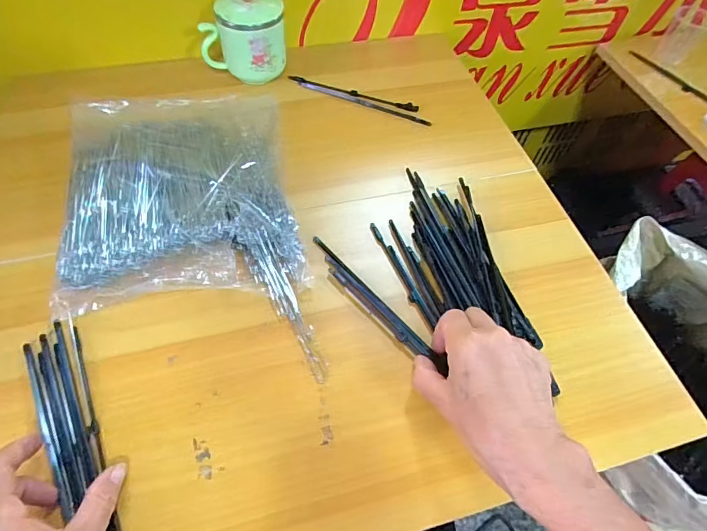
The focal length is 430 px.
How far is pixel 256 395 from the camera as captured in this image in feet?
1.122

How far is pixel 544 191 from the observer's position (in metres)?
0.471

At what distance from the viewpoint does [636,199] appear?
1.162 metres

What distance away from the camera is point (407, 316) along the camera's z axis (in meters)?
0.382

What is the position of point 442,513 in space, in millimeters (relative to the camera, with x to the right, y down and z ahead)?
(63, 175, 302)

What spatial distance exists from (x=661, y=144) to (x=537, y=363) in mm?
1082

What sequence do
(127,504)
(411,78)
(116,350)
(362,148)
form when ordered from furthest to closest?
(411,78)
(362,148)
(116,350)
(127,504)

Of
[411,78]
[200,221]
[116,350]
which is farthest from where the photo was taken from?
[411,78]

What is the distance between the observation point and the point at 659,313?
70.5 centimetres

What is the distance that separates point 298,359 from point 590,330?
0.260 m

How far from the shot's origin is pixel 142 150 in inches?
16.97

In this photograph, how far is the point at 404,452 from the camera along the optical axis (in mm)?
323

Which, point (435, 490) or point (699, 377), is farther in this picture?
point (699, 377)

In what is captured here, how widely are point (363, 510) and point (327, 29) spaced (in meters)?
0.602

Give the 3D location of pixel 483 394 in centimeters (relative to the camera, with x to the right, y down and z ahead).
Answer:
(8.2, 8.1, 26.9)

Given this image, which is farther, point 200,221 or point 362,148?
point 362,148

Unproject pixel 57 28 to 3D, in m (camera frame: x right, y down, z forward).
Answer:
(-0.511, -0.410, 0.740)

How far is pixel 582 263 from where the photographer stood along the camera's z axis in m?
0.432

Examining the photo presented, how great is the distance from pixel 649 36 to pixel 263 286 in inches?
31.26

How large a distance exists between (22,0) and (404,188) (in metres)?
0.707

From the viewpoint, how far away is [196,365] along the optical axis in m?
0.352

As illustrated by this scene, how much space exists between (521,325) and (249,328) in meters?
0.233

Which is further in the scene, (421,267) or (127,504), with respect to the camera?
(421,267)
